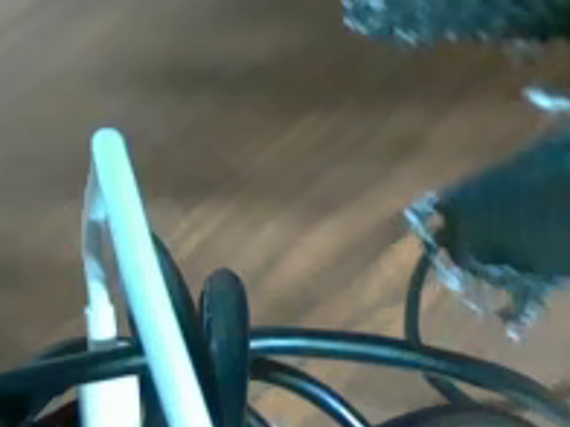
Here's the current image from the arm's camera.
Camera-to-spot at (88, 79) range? Give it in centimeters. Format: JSON
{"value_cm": 39.5}
How far are the spot at (335, 10) and the spot at (33, 27) from each other? Give it in centimeters. Format: JSON
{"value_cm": 13.4}
Determine whether the spot at (492, 341) is positioned farther from the camera than the spot at (335, 10). Format: JSON
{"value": false}
Is the spot at (399, 7) nearer to the camera than the spot at (33, 27), or the other way round? Format: JSON
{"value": "spot at (399, 7)"}
Estimate depth: the spot at (298, 50). Give it in centimeters. Format: JSON
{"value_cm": 41.2}
Camera-to-spot at (286, 303) range? Give it in centimeters. Format: JSON
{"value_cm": 35.4}
Can you estimate how far the spot at (399, 7) is from the spot at (286, 303)? Give it in centimeters. Format: JSON
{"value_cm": 20.4}
